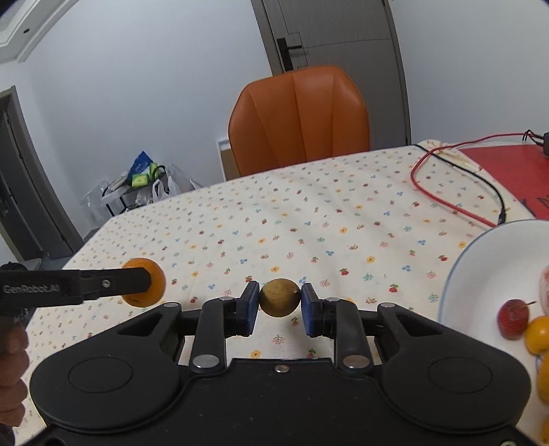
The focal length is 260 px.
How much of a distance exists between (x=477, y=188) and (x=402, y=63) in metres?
1.64

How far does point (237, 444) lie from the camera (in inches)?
1.28

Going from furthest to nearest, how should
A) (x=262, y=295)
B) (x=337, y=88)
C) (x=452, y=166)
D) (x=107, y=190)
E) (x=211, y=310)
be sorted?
(x=107, y=190) → (x=337, y=88) → (x=452, y=166) → (x=262, y=295) → (x=211, y=310)

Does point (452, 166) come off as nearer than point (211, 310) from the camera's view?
No

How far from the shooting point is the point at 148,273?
0.548 feet

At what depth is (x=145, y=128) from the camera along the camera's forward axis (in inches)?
67.40

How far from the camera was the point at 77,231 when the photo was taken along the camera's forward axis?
7.155ft

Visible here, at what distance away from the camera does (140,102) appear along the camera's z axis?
1.59 m

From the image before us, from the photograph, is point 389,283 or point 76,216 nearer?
point 389,283

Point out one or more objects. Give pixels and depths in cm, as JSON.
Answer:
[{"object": "small brown fruit", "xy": [279, 297], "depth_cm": 12.6}, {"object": "white plate", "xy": [480, 274], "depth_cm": 13.4}]

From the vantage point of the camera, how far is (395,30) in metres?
1.21

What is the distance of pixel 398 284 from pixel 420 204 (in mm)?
118

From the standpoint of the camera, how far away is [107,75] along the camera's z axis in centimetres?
142.1

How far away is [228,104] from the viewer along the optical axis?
1.63m

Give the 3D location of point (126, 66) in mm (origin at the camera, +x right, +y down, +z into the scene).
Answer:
(-1198, -1231, 1401)

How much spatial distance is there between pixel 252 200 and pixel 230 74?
1.54 metres

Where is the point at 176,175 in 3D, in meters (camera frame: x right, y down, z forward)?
(-0.752, -0.367, 1.696)

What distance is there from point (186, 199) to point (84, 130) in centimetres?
218.1
